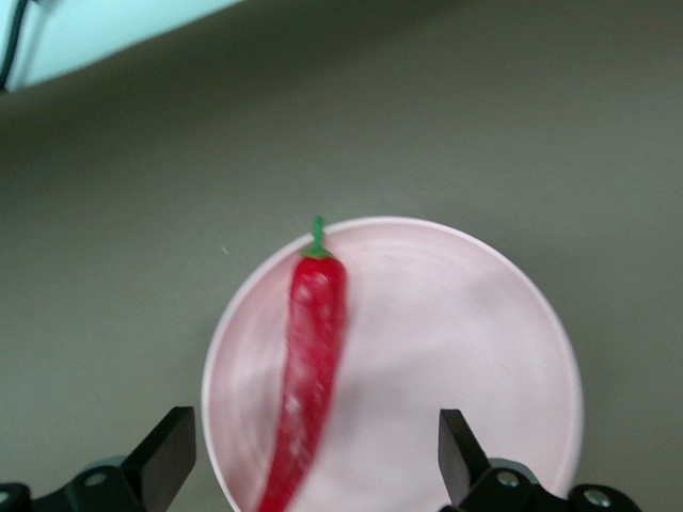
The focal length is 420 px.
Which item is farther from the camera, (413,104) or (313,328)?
(413,104)

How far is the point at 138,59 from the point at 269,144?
0.103 metres

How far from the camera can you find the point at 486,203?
0.247 metres

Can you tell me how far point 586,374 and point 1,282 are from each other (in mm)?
359

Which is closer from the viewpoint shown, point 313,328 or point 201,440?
point 313,328

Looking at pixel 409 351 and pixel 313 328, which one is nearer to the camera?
pixel 313 328

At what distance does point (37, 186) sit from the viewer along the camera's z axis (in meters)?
0.260

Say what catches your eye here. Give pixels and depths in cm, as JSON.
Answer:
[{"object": "red chili pepper", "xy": [311, 364], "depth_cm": 21.6}, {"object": "pink plate", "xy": [480, 353], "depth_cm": 23.7}]

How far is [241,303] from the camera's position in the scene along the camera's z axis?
0.221 m

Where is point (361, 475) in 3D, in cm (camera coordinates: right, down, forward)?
(0.9, 12.3, 23.5)

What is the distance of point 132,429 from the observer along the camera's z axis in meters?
0.247

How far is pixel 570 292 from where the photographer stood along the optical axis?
241 mm

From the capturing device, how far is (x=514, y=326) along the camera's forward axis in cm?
23.0

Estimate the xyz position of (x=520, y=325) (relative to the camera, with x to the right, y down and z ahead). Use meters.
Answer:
(0.097, 0.036, 0.228)

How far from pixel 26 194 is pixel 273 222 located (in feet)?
0.524

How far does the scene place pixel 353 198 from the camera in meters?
0.251

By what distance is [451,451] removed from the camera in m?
0.131

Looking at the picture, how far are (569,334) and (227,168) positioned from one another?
0.227 metres
